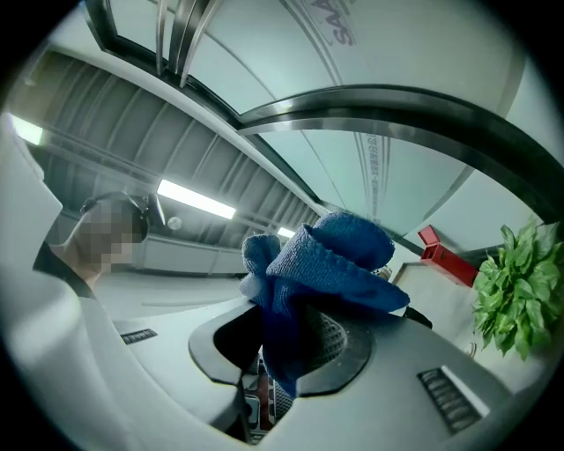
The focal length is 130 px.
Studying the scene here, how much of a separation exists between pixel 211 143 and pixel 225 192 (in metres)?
0.86

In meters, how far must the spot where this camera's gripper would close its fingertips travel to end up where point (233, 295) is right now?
3.16

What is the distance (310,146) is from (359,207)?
1.25 metres

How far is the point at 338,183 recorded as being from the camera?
1553 millimetres

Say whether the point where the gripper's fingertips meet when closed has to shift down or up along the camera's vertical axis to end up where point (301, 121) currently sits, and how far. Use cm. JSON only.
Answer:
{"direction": "up", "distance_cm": 68.4}

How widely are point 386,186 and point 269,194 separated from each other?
2.36 metres

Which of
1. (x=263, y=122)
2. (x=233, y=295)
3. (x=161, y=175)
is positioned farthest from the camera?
(x=233, y=295)

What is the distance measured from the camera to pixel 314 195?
2.70m

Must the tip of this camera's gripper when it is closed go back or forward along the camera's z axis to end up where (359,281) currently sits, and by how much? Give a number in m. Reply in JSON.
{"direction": "back", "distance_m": 0.037}

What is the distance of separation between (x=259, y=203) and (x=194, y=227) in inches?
55.61

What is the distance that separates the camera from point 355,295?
0.07 metres

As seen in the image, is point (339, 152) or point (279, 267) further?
point (339, 152)

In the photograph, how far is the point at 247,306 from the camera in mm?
76

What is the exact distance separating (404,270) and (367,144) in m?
4.05

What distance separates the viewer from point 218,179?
6.828ft

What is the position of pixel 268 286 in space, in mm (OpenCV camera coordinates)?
(-10, 41, 87)

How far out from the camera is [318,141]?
0.98 meters

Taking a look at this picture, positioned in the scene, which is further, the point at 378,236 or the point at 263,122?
the point at 263,122

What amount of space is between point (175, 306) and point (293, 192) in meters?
3.45

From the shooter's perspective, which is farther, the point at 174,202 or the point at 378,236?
the point at 174,202

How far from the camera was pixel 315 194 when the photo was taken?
2644mm

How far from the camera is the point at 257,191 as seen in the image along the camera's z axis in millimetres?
2736

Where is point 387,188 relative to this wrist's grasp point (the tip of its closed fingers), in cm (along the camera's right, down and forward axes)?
(93.8, -38.9, 88.7)

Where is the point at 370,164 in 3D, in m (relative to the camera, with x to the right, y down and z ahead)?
(0.670, -0.476, 0.862)

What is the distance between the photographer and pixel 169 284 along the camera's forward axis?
1.94m

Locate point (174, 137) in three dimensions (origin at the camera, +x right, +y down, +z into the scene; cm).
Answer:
(-148.8, -122.0, 133.6)

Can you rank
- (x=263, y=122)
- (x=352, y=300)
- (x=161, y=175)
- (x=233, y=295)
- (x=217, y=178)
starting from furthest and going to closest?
(x=233, y=295) → (x=217, y=178) → (x=161, y=175) → (x=263, y=122) → (x=352, y=300)
